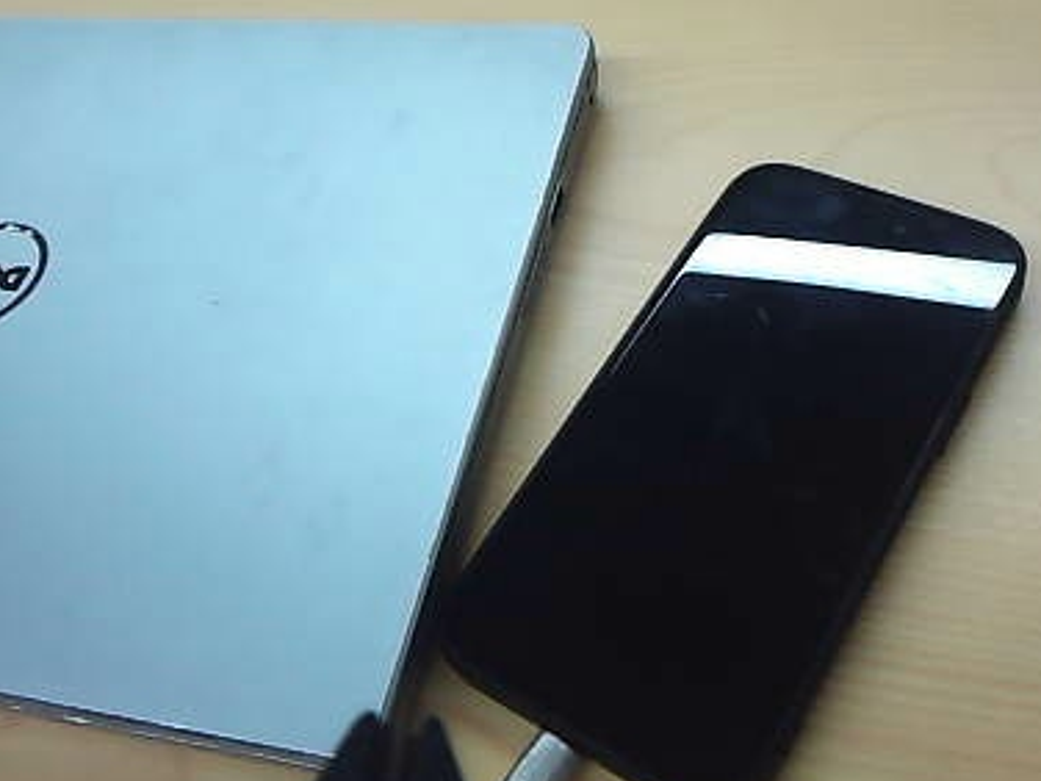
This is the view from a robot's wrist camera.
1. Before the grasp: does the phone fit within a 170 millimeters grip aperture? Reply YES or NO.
YES
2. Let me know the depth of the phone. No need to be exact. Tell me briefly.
It's about 274 millimeters away.
